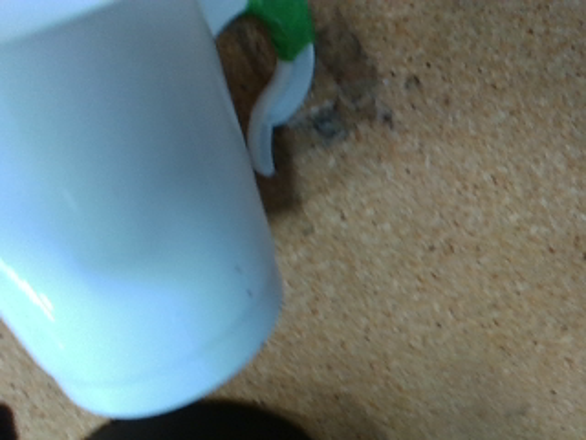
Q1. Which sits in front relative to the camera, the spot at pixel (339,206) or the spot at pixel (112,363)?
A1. spot at pixel (112,363)

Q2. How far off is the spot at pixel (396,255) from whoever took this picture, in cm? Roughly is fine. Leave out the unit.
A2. 19

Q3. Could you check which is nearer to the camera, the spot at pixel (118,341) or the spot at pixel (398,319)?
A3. spot at pixel (118,341)

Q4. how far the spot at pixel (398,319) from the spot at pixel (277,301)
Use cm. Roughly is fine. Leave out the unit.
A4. 8

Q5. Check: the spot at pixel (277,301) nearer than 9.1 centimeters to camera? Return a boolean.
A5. False

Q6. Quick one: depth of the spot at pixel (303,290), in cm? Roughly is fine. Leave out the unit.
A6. 20

